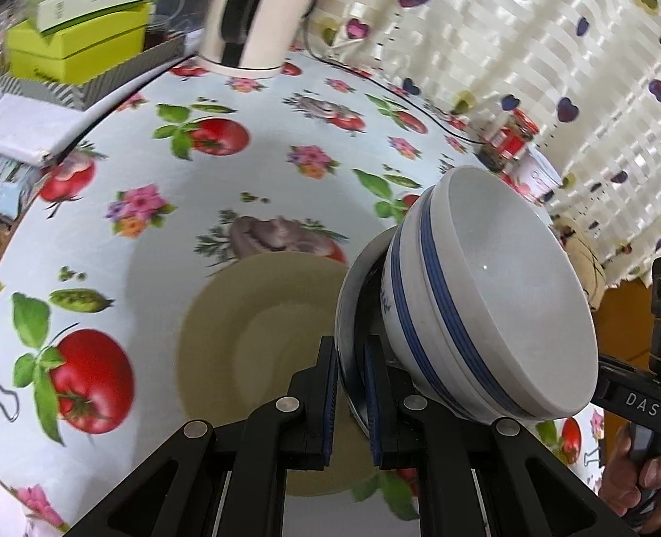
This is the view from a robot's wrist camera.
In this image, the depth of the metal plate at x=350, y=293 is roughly 4.9 in.
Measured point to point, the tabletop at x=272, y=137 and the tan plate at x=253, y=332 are 8.8 in apart.
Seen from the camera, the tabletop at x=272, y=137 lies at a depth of 11.9 in.
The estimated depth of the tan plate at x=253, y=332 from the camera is 6.7 in.
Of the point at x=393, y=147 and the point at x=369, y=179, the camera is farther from the point at x=393, y=147.
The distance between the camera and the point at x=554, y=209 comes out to 26.8 in.
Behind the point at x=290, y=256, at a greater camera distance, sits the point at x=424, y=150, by 9.1 in.
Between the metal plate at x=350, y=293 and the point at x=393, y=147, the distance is 13.0 in.
